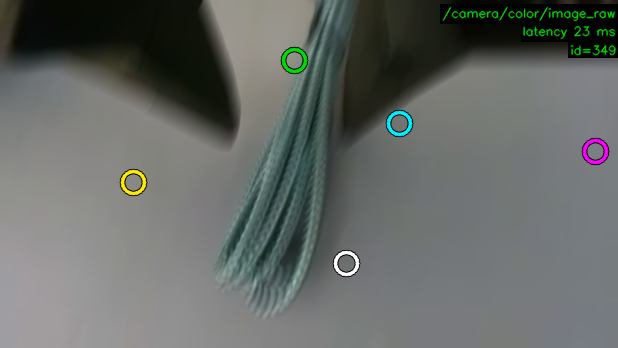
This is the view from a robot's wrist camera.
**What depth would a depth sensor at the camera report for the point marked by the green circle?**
The camera is 0.131 metres from the point marked by the green circle.

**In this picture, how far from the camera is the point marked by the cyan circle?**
Somewhere near 0.114 metres.

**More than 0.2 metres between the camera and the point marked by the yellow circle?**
Nope

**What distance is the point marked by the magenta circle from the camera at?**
The point marked by the magenta circle sits about 0.102 metres away.

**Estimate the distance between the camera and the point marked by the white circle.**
0.100 metres.

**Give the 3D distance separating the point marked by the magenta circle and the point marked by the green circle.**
Close to 0.112 metres.

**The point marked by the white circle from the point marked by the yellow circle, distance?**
It's about 0.080 metres.

